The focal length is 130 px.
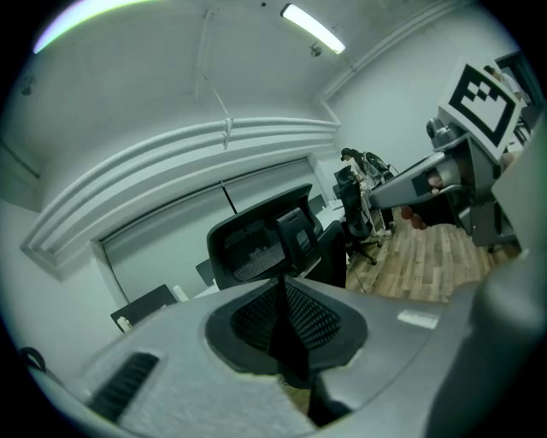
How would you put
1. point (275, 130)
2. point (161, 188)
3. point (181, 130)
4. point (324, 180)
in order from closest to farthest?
1. point (181, 130)
2. point (161, 188)
3. point (275, 130)
4. point (324, 180)

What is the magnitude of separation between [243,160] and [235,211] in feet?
2.150

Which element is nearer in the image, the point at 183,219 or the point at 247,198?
the point at 183,219

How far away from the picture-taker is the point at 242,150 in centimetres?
141.0

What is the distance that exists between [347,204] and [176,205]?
1.828 meters

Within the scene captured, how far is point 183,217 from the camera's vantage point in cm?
125.7

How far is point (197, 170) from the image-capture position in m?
1.253

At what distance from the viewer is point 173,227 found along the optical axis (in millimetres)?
1189

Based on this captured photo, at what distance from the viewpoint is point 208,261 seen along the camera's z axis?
41.35 inches

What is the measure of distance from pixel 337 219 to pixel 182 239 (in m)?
1.619

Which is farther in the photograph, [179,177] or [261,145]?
[261,145]

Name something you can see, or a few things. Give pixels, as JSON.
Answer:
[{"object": "chair", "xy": [255, 243]}]

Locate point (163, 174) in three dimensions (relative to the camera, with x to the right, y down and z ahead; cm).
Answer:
(-109.4, -42.2, 99.5)

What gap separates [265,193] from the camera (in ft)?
5.819

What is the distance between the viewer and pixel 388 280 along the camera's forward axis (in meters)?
0.918

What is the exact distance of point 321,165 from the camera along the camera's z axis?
2.134 meters

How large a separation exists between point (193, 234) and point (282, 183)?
1.402 meters

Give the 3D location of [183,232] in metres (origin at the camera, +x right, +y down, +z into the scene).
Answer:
(-1.008, 0.156, 1.232)
